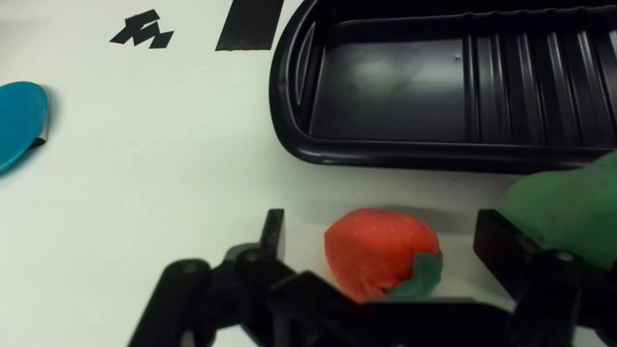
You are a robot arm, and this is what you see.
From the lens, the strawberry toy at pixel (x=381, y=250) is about 15 centimetres away.
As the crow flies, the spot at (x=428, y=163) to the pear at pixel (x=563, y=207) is 6 centimetres.
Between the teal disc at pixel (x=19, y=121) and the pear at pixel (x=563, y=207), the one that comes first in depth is the pear.
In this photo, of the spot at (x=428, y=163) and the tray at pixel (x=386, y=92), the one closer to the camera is the spot at (x=428, y=163).
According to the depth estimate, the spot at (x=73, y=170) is 27 centimetres from the camera.
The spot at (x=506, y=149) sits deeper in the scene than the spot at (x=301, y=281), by 8 centimetres.
